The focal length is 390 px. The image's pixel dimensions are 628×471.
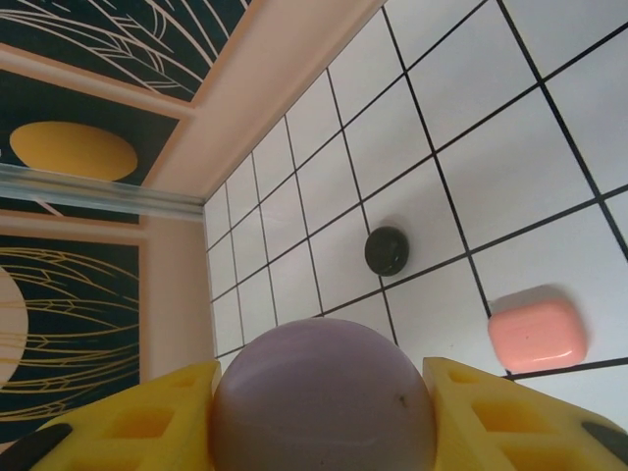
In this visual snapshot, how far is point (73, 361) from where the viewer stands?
609mm

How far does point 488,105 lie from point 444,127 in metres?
0.042

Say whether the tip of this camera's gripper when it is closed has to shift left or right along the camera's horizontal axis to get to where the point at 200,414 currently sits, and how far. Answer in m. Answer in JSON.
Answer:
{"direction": "left", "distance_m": 0.023}

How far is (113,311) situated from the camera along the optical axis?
2.203 ft

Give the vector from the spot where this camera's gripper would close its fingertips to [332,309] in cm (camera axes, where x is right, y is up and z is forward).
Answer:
(1.9, -4.7, 35.9)

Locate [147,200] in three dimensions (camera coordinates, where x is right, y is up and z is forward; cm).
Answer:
(-33.1, 7.8, 77.0)

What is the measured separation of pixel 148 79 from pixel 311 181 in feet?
0.859

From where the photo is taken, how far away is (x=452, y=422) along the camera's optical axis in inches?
2.69

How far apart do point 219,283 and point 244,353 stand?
0.632 meters

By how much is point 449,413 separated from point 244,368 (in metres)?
0.041

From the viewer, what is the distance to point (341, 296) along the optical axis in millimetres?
441

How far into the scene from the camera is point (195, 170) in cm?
73.4

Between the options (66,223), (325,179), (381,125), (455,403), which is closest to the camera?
(455,403)

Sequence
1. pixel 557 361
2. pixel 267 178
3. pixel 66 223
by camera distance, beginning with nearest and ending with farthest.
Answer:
pixel 557 361 → pixel 267 178 → pixel 66 223

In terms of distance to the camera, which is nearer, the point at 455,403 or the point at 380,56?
the point at 455,403

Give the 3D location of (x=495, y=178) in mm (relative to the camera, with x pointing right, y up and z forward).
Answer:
(147, 50, 312)

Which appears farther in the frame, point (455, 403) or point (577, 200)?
point (577, 200)

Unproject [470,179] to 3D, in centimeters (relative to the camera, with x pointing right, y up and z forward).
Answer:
(13.4, 5.2, 32.9)

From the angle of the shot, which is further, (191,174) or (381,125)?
(191,174)

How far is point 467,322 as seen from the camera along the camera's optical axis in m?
0.319

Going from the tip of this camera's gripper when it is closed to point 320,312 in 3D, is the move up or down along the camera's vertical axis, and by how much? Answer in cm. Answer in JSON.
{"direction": "down", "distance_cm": 5.4}

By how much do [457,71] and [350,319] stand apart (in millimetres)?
268

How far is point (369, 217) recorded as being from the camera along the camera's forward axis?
0.418 m

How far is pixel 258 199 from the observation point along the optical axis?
61.1 centimetres

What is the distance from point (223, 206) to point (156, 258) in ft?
0.580

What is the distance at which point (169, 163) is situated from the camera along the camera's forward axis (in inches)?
27.60

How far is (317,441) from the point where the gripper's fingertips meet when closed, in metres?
0.019
